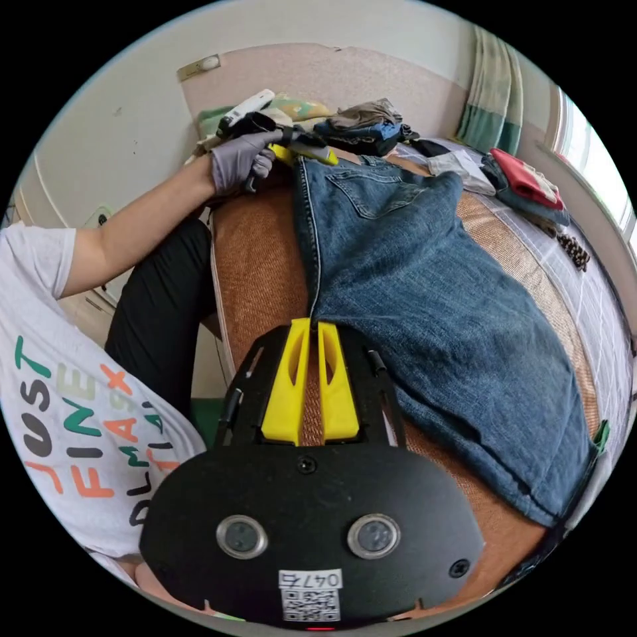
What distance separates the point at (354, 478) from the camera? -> ~0.042 metres
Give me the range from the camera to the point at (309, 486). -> ~0.041 metres
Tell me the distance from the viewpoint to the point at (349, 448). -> ~0.050 metres
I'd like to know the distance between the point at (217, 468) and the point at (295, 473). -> ~0.024 metres
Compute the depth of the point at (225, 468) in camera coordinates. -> ~0.043 metres
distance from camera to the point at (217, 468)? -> ~0.043 metres
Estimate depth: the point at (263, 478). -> ~0.042 metres
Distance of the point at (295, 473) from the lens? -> ~0.044 metres
